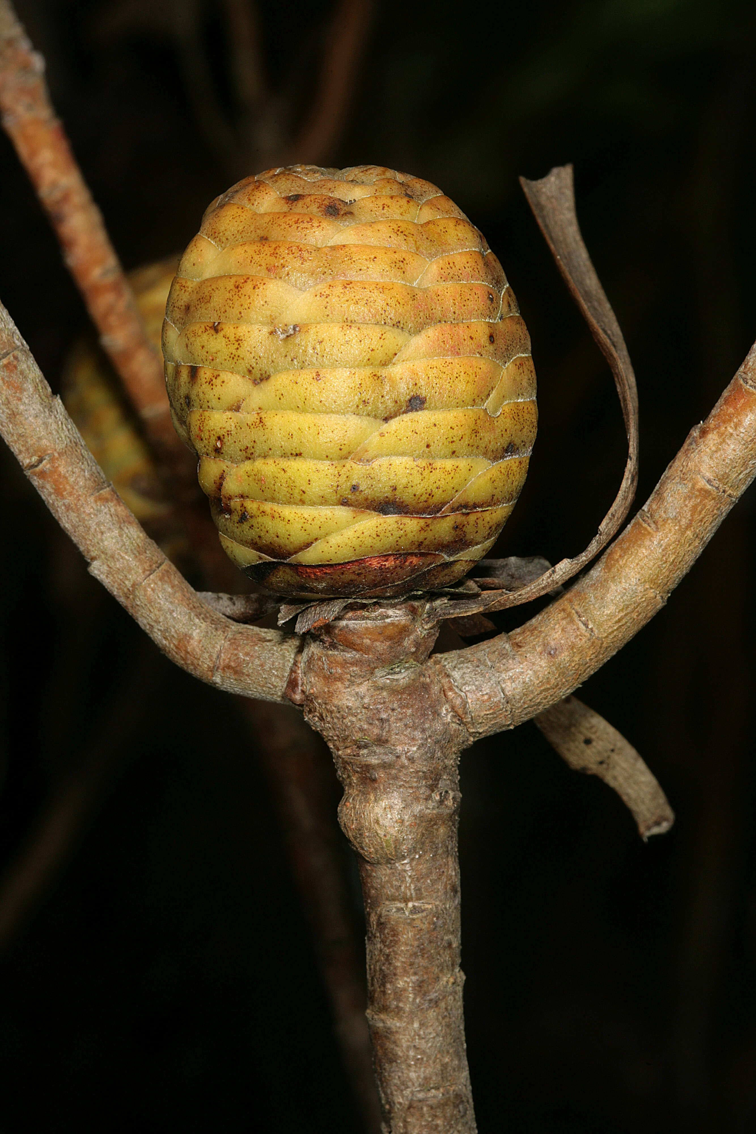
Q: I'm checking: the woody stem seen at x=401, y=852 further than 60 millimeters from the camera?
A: Yes
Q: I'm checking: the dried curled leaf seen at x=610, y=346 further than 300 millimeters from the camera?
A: No
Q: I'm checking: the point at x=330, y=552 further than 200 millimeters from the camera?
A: No
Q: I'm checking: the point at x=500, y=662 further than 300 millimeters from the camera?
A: No
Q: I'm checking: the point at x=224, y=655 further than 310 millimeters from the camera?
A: No
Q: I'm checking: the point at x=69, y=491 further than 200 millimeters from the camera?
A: No
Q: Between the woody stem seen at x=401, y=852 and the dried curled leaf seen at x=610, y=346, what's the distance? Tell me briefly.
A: 43 millimeters
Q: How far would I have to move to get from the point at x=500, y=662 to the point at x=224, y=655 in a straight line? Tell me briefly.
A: I'd say 22 millimeters.
